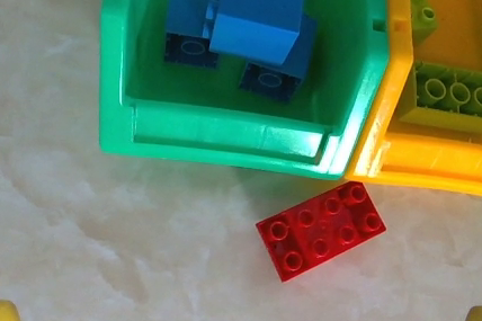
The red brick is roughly 3 centimetres across.
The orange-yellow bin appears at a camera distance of 23 centimetres.
